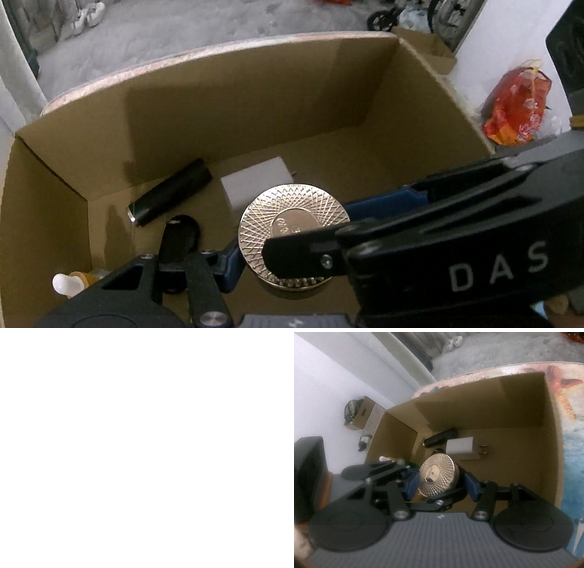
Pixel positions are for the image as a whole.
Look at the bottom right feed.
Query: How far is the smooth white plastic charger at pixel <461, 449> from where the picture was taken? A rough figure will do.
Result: approx. 21 cm
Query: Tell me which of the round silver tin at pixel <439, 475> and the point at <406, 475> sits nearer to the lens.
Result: the round silver tin at pixel <439, 475>
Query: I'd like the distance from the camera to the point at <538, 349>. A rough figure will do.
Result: approx. 76 cm
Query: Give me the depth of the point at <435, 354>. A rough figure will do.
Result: approx. 174 cm
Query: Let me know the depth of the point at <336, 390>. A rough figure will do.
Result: approx. 112 cm
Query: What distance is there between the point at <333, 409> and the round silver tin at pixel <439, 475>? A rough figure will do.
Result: approx. 174 cm
